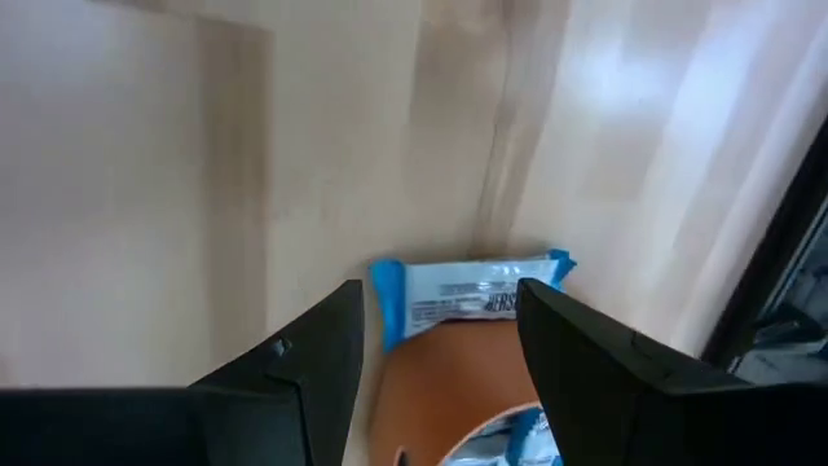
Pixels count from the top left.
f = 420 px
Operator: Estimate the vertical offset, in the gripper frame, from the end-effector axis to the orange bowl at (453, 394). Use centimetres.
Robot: 4.9 centimetres down.
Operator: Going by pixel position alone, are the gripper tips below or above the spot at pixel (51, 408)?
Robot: Above.
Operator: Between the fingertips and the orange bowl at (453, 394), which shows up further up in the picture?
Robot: The fingertips.
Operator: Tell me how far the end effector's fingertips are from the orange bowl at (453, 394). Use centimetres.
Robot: 5.3 centimetres.
